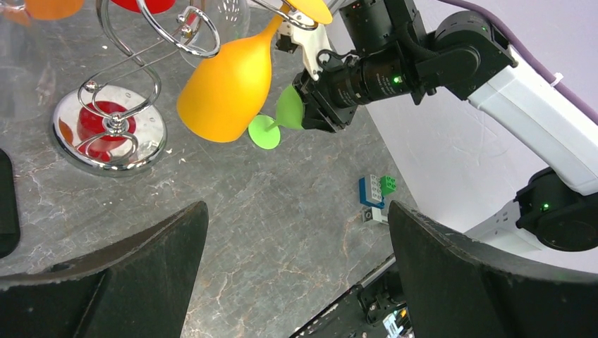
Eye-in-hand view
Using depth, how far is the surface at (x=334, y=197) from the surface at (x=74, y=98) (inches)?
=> 19.3in
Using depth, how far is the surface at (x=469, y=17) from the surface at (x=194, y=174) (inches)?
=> 16.9in
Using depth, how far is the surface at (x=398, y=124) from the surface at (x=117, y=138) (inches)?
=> 28.3in
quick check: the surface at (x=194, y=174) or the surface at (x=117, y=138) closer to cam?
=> The surface at (x=117, y=138)
